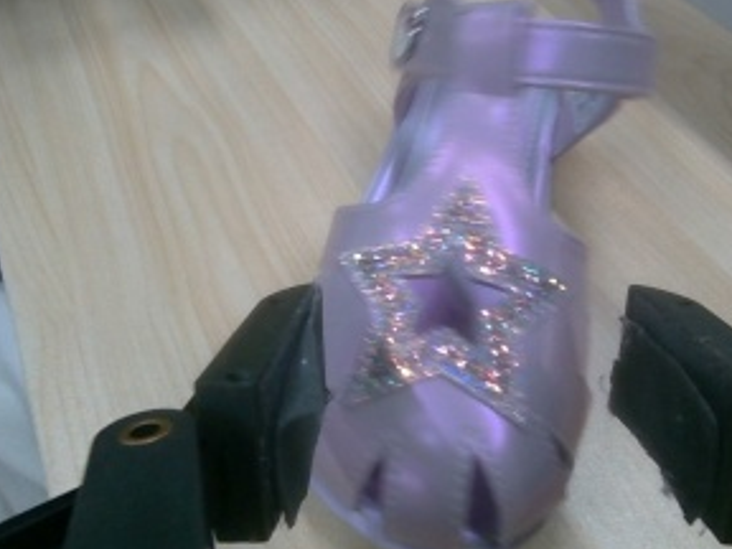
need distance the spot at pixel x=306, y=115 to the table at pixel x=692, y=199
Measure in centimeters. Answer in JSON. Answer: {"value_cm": 13.9}
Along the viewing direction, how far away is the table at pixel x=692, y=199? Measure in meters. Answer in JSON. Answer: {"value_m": 0.171}
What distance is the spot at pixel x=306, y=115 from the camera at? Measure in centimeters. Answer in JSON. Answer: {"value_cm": 21.1}
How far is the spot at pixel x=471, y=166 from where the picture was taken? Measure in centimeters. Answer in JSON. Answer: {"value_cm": 12.7}
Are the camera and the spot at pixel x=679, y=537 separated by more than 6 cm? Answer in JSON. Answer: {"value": true}
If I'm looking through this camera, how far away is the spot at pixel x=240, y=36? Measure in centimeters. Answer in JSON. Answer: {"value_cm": 24.0}
